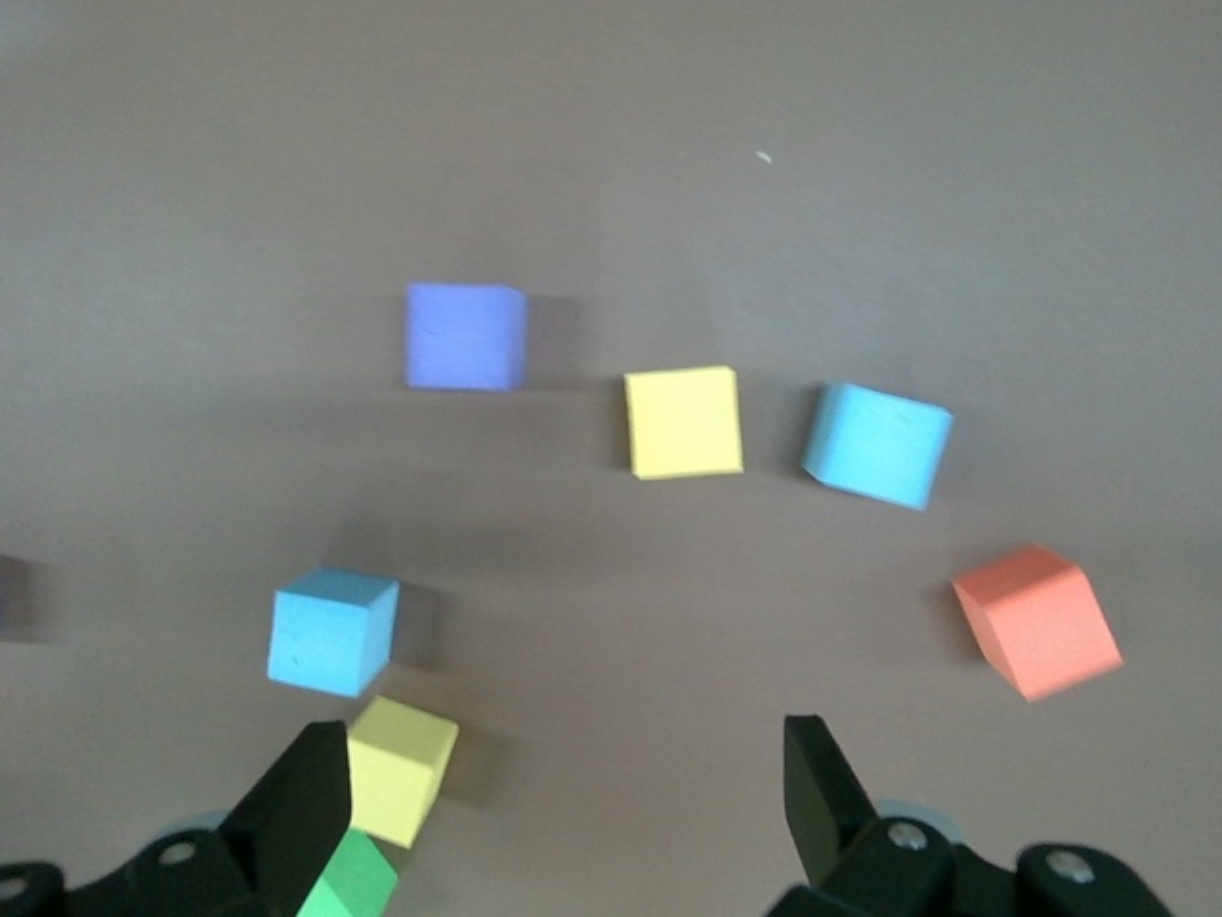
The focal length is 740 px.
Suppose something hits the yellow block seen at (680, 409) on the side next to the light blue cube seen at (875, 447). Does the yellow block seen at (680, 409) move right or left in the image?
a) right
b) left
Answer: b
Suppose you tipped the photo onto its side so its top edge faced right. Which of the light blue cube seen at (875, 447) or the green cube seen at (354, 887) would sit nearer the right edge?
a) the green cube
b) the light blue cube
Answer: b
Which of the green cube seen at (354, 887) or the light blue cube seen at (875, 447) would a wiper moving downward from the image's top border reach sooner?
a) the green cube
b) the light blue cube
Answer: b
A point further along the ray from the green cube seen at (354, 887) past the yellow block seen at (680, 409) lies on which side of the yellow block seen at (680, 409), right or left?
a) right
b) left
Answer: a
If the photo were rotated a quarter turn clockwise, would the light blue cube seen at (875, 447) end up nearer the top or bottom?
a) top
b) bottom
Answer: b
